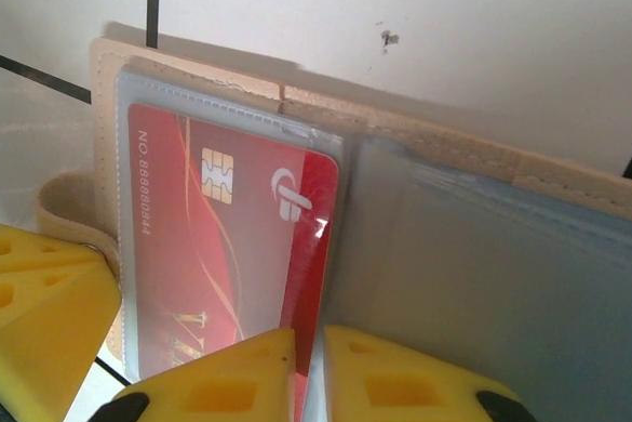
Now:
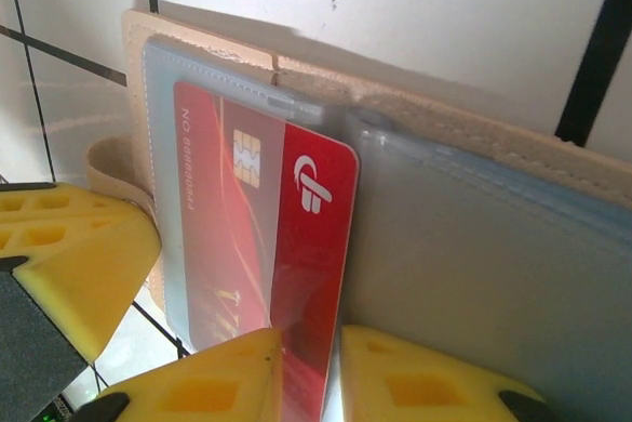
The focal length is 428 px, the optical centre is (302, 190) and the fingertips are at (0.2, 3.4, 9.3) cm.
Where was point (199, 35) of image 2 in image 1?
[191, 64]
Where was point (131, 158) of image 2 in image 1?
[92, 196]
